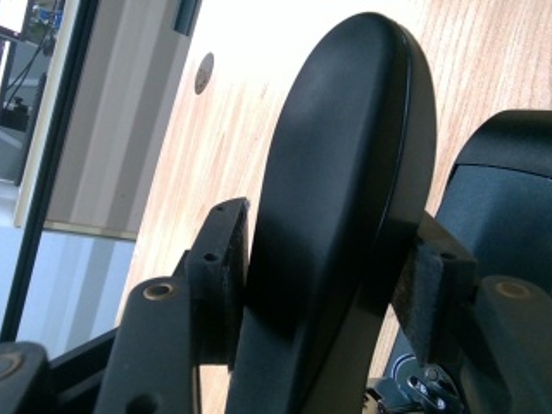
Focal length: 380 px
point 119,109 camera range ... 138.5 centimeters
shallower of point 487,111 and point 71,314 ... Point 487,111
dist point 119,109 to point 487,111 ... 143.7 centimeters
